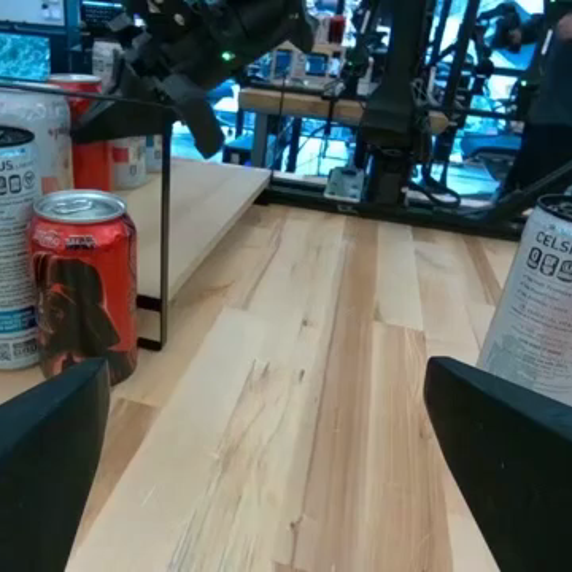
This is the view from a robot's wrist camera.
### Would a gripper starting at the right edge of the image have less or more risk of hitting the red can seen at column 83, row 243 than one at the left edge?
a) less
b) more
a

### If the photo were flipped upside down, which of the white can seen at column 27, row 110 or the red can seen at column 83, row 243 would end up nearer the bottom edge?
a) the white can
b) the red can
a

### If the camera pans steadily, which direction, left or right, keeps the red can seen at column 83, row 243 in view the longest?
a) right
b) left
b

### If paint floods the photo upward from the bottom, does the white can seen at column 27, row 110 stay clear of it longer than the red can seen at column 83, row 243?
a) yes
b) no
a

